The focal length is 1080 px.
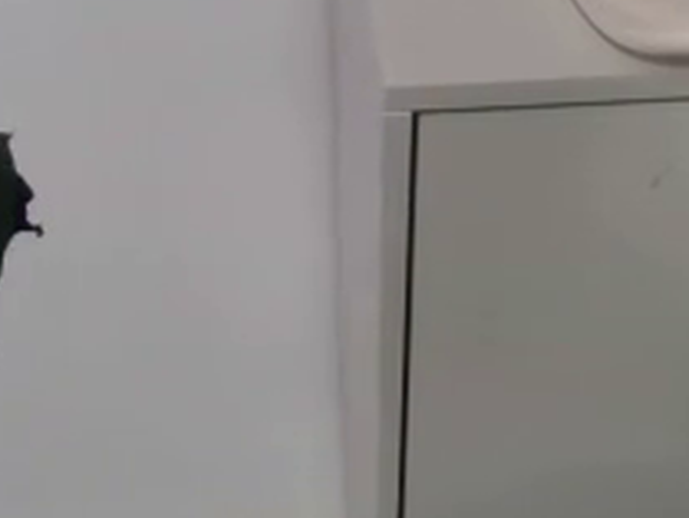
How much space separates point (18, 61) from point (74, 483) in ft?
1.430

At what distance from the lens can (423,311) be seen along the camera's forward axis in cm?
43.0

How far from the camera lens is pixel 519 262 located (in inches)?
16.46

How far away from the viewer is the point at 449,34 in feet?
1.253

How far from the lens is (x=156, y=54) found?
0.694 meters

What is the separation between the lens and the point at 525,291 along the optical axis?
43.0 cm

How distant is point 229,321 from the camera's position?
84.9 cm

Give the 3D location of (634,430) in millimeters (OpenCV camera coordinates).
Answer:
(135, 80, 505)

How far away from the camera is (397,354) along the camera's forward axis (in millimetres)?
445

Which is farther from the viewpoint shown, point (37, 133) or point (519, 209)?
point (37, 133)

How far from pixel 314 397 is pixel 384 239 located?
53.2 cm

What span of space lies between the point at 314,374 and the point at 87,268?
0.210m

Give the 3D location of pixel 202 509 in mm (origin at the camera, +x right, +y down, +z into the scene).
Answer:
(-133, 234, 1015)

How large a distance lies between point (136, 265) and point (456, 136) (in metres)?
0.477

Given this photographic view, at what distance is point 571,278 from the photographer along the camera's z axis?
429mm

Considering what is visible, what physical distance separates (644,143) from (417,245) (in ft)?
0.299

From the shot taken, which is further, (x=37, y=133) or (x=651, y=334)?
(x=37, y=133)

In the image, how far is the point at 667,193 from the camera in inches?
15.90

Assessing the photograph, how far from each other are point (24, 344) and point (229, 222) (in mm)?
203

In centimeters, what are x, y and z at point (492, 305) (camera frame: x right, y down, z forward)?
(5.9, 1.8, 43.4)
